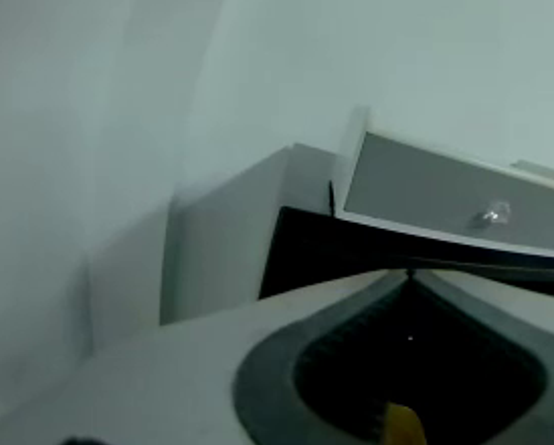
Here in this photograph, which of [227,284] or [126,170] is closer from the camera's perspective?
[126,170]

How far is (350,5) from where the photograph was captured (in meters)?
0.43

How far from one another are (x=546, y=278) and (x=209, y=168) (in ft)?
1.69

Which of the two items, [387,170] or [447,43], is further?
[447,43]

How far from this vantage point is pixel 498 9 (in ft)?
1.28

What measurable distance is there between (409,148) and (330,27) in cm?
38.0

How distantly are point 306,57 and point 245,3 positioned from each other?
0.459 ft

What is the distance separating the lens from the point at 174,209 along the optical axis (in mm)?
577

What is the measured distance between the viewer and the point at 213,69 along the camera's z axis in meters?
0.49

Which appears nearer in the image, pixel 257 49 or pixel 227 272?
pixel 257 49

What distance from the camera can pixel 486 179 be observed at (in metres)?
0.19

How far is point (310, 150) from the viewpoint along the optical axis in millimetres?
524

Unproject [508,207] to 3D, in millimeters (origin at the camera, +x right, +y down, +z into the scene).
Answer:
(175, 0, 195)

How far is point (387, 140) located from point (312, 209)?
8.0cm

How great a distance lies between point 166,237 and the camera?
59.2 centimetres

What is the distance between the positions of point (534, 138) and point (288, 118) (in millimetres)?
539

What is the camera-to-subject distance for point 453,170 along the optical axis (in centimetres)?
19.0

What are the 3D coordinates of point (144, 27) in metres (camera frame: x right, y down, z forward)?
(-0.228, -0.276, 0.430)

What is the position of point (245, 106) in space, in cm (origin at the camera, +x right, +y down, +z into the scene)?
(-6.0, -18.8, 50.6)

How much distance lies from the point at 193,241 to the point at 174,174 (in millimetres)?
134

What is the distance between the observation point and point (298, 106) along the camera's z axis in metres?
0.50
